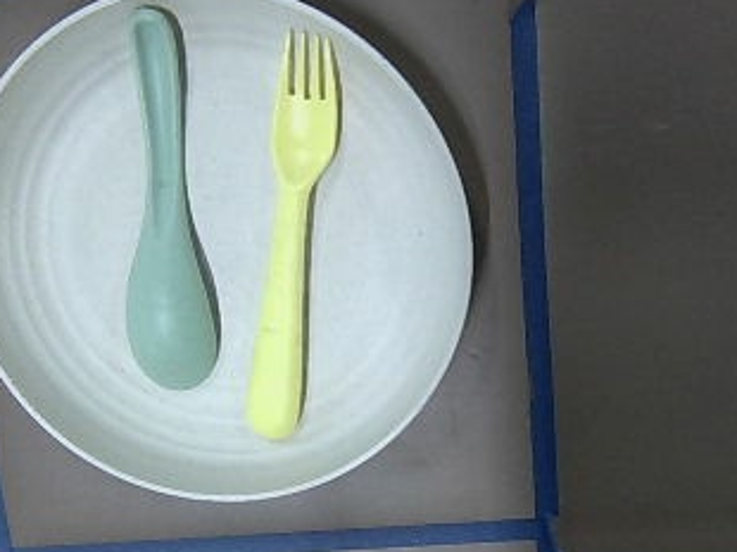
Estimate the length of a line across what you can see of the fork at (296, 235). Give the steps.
Real size ≈ 16.0 cm
Edge pixels: (278, 439), (314, 36)
Size in the image = √((314 − 278)² + (439 − 36)²) = 405 px
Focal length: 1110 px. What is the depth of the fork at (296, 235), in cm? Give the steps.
Distance from the camera = focal length × real size ÷ size in the image = 1110 × 16.0 ÷ 405 = 43.9 cm
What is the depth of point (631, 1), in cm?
41.5
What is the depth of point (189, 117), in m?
0.43
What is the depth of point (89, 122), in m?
0.43
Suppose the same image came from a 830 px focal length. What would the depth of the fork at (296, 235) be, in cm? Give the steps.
Distance from the camera = focal length × real size ÷ size in the image = 830 × 16.0 ÷ 405 = 32.8 cm
